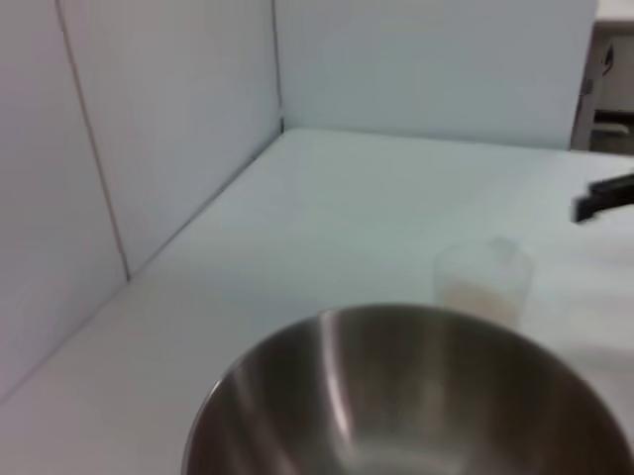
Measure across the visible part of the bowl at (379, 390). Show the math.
Real size ≈ 20.1 cm
Edges: (213, 390), (590, 390)
Apparent size = 590 − 213 = 377 px
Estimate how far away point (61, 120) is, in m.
0.470
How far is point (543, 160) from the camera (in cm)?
73.4
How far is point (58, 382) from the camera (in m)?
0.472
